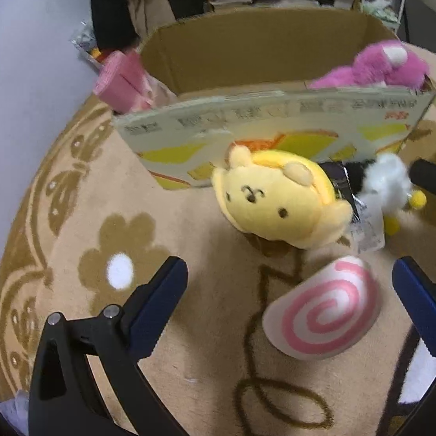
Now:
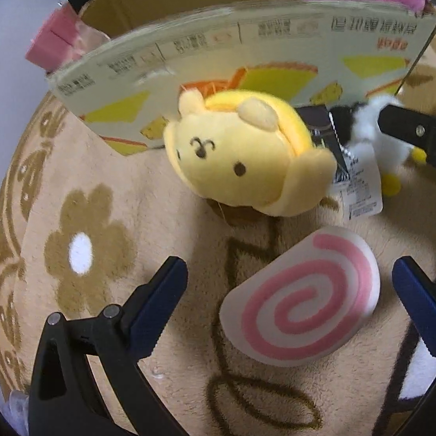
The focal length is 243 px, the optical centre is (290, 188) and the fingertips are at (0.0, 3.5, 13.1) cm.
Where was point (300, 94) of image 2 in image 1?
[322, 152]
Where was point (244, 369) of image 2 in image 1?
[269, 372]
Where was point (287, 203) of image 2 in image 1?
[314, 240]
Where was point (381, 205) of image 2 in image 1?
[384, 241]
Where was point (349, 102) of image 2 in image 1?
[361, 159]
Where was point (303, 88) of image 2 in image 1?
[325, 148]
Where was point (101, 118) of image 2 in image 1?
[156, 158]
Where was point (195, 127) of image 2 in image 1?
[245, 177]
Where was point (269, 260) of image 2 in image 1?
[295, 283]
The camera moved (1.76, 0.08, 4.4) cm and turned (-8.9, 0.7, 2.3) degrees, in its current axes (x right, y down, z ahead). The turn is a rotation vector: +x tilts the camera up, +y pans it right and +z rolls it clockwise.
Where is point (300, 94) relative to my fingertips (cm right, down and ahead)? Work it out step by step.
Same point in image 1: (322, 152)
Lens distortion: small
With the camera's turn undone = (322, 152) rotated by (8.9, -0.7, -2.3) degrees = (318, 111)
Disparity in x = 318 - 300 = 18 px
Pixels from centre = 318 - 290 = 28 px
Depth = (focal length × move right - pixels from centre × move ahead) / disparity = (243 × 1.76 - 28 × 4.4) / 18 = (427.68 - 123.2) / 18 = 304.48 / 18 = 16.9 cm
Right of the camera ≈ 0.8 cm
Down from the camera ≈ -6.9 cm
From the fingertips = (right, down, depth) - fingertips = (0.8, -6.9, 16.9) - (0.0, 3.5, 13.1) = (0.8, -10.4, 3.8) cm
Between the fingers? no
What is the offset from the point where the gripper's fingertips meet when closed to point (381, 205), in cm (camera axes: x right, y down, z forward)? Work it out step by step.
Same point in image 1: (384, 241)
Lens distortion: small
With the camera's turn undone = (384, 241) rotated by (8.9, -0.7, -2.3) degrees = (380, 199)
Disparity in y = 199 - 205 = -6 px, too small to triangulate
Estimated depth ≈ 15.9 cm
Right of the camera ≈ 6.3 cm
Down from the camera ≈ 1.1 cm
From the fingertips = (right, down, depth) - fingertips = (6.3, 1.1, 15.9) - (0.0, 3.5, 13.1) = (6.3, -2.4, 2.8) cm
Between the fingers? no
